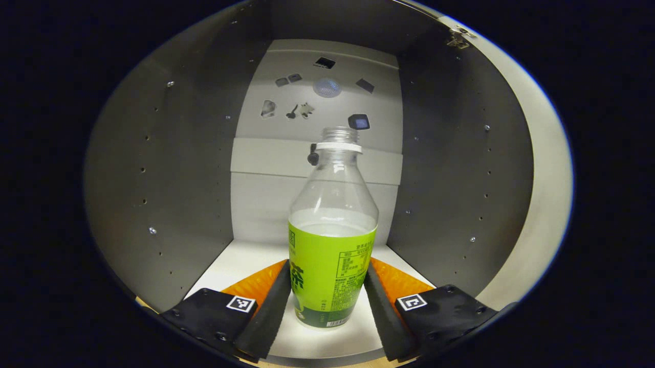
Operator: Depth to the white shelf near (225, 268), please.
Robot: 195mm
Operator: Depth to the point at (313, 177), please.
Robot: 110mm
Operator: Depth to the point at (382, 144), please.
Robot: 331mm
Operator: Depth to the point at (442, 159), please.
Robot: 203mm
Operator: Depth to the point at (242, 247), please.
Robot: 280mm
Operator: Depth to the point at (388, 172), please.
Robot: 319mm
